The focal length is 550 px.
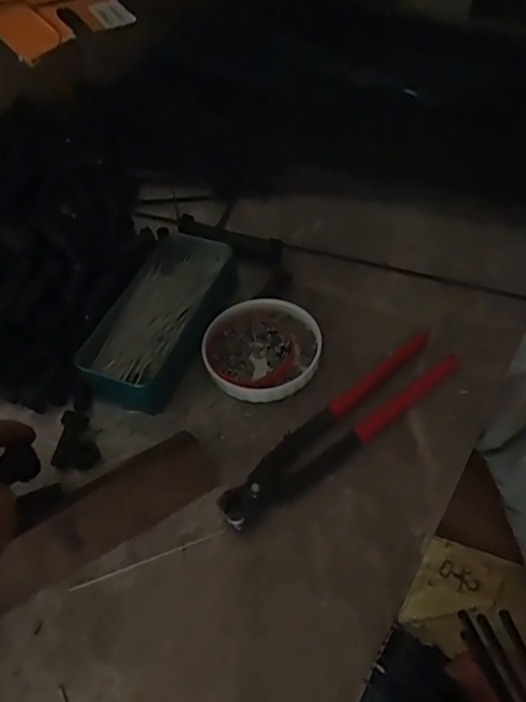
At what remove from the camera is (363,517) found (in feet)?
1.13

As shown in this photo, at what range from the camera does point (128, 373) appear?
403mm

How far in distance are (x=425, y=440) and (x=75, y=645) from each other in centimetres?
24.5

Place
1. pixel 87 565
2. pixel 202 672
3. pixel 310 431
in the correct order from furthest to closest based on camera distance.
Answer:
1. pixel 310 431
2. pixel 87 565
3. pixel 202 672

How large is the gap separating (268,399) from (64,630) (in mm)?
190

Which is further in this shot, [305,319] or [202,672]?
[305,319]

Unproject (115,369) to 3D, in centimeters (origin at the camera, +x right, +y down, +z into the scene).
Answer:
(-10.9, 1.4, 40.7)

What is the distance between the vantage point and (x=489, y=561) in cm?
106.4

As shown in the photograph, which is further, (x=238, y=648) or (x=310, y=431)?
(x=310, y=431)

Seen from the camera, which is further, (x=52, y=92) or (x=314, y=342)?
(x=52, y=92)

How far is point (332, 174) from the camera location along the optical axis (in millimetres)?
559

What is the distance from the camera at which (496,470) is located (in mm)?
1070

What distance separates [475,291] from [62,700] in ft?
1.31

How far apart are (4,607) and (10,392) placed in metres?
0.15

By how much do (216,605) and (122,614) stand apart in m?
0.05

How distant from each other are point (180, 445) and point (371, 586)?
150 millimetres

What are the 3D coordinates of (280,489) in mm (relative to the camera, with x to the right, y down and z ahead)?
(11, 89, 357)

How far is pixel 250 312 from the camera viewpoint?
43.5 centimetres

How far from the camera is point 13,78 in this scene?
25.57 inches

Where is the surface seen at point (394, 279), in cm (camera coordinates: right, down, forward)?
(11.2, -6.1, 47.0)

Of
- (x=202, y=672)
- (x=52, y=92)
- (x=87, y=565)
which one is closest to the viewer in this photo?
(x=202, y=672)

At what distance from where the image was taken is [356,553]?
1.081 ft

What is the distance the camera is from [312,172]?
560 mm
